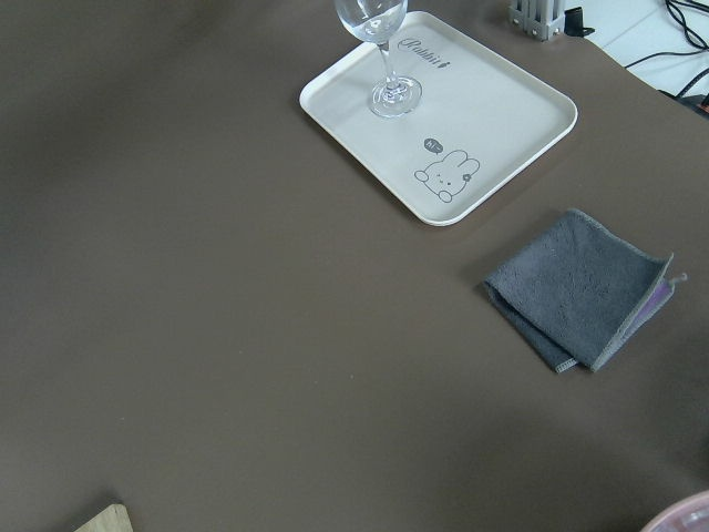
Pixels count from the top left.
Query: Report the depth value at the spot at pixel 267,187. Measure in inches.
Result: 25.5 inches
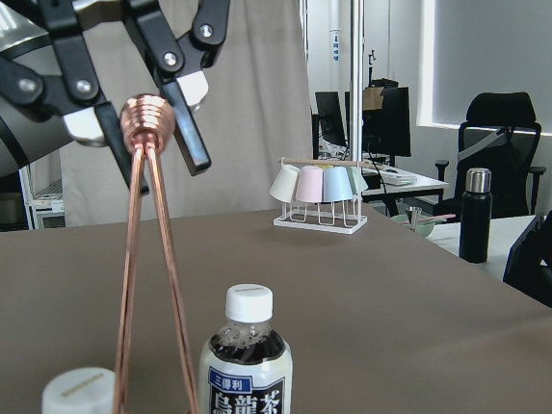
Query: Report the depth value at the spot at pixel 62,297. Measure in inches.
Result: 31.8 inches
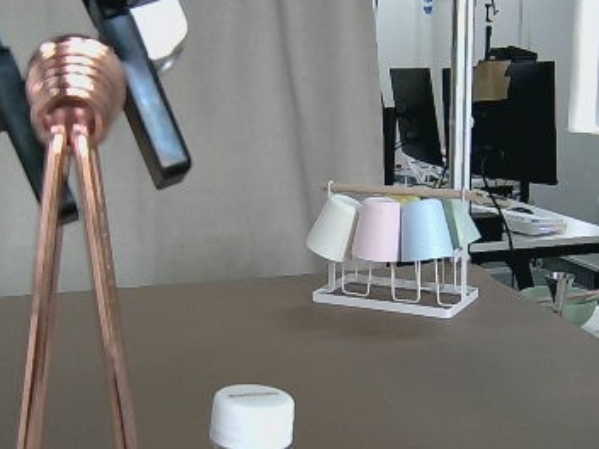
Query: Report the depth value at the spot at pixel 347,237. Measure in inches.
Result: 45.6 inches
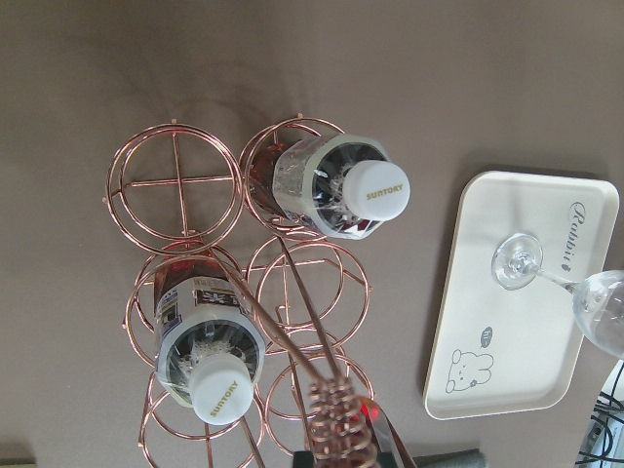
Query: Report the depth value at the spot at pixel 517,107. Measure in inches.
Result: 19.0 inches
